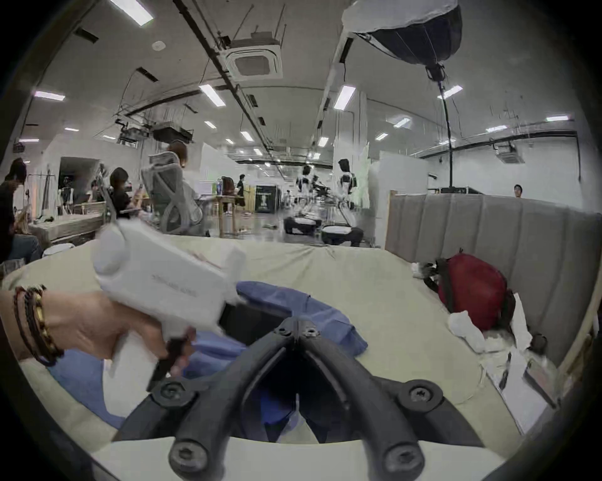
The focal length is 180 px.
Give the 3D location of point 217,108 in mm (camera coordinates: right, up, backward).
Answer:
(-3173, 5001, -5062)

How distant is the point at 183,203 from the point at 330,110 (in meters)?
6.56

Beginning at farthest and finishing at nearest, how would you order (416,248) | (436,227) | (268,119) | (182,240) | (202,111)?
(268,119), (202,111), (182,240), (416,248), (436,227)

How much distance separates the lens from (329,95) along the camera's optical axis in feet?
15.82

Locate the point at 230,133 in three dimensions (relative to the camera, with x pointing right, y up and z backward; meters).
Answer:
(-3.096, 4.738, -6.558)

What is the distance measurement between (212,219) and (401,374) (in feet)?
6.42

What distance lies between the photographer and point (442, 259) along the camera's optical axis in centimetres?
45.6

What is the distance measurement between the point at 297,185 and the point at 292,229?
978 millimetres

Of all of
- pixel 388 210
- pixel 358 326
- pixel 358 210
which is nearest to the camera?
pixel 358 326

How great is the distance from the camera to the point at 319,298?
0.45m

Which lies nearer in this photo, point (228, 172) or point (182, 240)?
point (182, 240)

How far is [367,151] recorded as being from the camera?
10.643 ft

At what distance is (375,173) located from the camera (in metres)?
3.09

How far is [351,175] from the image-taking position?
2782mm

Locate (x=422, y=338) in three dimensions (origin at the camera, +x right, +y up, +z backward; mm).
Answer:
(259, -208, -285)

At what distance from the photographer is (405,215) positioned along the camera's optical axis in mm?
833

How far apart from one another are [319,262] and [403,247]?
47.9 cm

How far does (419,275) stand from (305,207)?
3.58m

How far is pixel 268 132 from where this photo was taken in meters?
7.04

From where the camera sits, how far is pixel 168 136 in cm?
474.3

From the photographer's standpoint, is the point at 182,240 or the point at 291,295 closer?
the point at 291,295

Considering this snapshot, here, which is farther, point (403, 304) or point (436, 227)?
point (436, 227)

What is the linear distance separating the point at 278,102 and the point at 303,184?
4.62m
